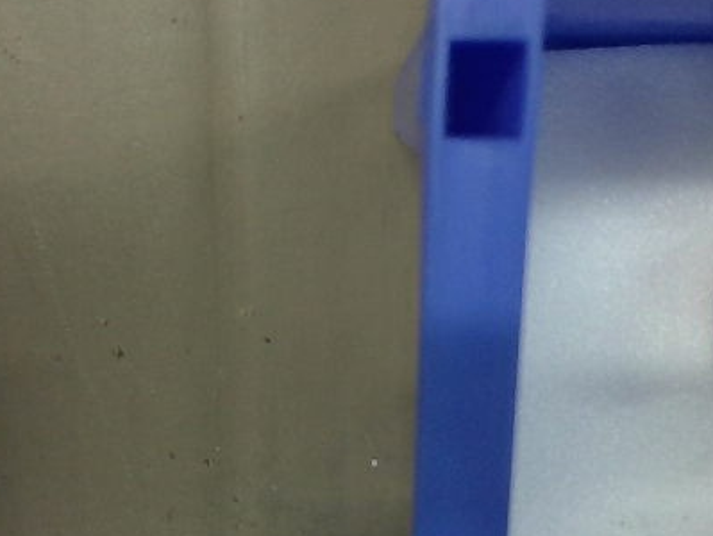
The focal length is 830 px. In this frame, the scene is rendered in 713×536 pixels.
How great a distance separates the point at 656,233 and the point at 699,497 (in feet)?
0.233

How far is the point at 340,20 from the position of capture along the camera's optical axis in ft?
0.708

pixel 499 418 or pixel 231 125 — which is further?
pixel 231 125

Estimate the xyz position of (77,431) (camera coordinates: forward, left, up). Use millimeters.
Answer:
(239, 82, -48)

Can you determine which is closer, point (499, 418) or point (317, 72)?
point (499, 418)

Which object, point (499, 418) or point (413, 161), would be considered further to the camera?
point (413, 161)

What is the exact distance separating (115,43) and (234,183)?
0.158 feet

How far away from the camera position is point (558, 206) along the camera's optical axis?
20.3 centimetres

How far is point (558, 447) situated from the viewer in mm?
214

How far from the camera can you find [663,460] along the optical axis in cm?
21.4

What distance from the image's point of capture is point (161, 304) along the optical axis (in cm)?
23.1

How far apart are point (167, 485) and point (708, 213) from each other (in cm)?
16.5

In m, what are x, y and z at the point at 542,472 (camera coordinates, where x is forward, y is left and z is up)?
(0.216, -0.048, -0.053)

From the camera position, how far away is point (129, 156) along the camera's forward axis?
22.4 cm

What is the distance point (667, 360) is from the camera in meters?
0.209

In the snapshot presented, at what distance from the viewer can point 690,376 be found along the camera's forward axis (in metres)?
0.210

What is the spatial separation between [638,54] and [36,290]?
0.170 meters

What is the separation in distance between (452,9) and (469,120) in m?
0.012

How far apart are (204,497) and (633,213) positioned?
143mm

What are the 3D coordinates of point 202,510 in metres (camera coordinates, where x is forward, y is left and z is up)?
(0.242, 0.046, -0.072)

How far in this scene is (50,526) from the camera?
0.802 ft
